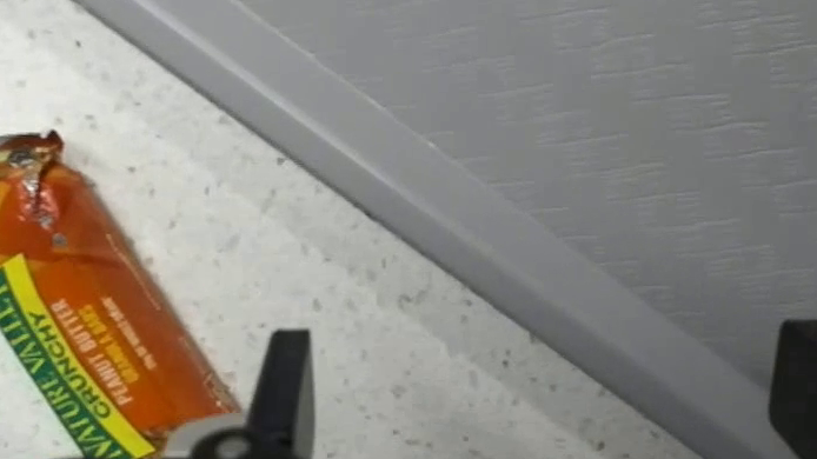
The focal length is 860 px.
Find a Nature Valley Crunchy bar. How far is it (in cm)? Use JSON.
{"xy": [92, 319], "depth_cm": 23.4}
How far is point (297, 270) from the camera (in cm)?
24.7
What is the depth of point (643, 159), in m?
0.218
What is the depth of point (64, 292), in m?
0.233
